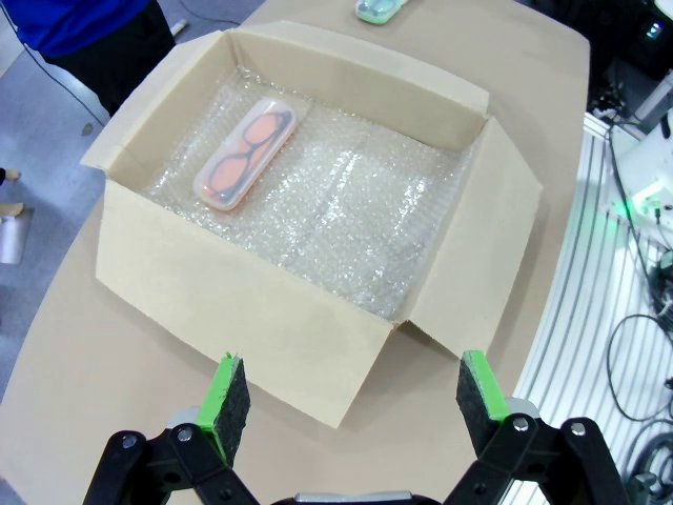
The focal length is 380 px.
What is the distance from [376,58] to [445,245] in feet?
0.838

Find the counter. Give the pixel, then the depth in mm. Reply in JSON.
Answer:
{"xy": [127, 422], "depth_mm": 376}

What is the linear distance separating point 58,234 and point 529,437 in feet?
6.281

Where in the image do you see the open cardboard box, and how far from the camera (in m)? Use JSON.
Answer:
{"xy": [243, 305], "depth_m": 0.348}

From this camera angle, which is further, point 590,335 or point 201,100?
point 590,335

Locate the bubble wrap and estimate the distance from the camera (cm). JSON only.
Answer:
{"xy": [358, 221], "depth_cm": 43.8}

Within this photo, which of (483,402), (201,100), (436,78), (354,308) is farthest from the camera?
(201,100)

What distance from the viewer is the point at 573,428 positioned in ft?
0.281

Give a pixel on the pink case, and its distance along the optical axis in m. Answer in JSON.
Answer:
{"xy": [244, 153], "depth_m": 0.449}

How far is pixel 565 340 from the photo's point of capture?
54.7 cm

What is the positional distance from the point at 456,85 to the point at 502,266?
217mm

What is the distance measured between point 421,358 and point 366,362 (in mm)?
102

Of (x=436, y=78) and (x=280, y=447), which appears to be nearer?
(x=280, y=447)

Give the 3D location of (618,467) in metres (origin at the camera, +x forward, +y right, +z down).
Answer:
(0.465, 0.502, 0.371)

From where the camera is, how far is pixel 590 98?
165.9 cm

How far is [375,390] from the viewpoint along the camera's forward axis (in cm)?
39.0

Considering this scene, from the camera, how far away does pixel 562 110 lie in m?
0.510

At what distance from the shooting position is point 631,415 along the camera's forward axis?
19.51 inches

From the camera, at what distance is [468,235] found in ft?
1.123

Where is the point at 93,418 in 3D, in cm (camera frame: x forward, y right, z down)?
(37.6, -30.1, 19.8)

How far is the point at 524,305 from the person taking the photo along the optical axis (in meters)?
0.418
